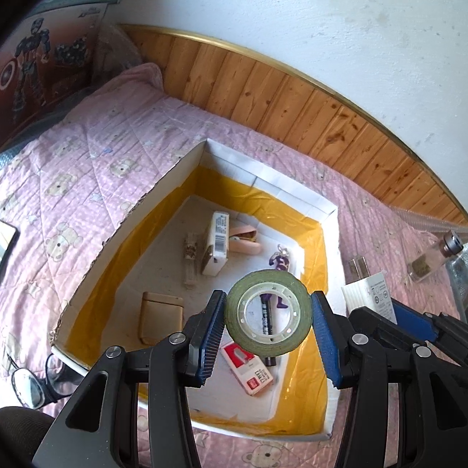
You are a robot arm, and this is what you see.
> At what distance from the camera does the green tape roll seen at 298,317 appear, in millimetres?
It's roughly 111 mm from the lens.
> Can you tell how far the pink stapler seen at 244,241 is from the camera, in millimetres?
Maybe 332 mm.
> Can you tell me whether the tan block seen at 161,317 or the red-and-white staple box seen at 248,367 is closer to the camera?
The tan block.
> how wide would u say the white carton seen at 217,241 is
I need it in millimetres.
It's about 28 mm across.
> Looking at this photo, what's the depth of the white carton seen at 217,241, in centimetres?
About 27 cm from the camera.
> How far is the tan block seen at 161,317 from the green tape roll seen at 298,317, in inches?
About 6 in, straight-line.
